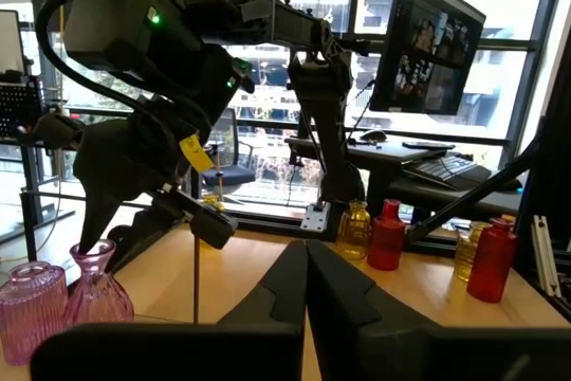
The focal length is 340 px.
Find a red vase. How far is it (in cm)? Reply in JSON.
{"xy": [386, 247], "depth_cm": 63.6}
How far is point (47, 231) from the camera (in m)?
2.661
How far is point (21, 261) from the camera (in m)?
2.197
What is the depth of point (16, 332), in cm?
31.4
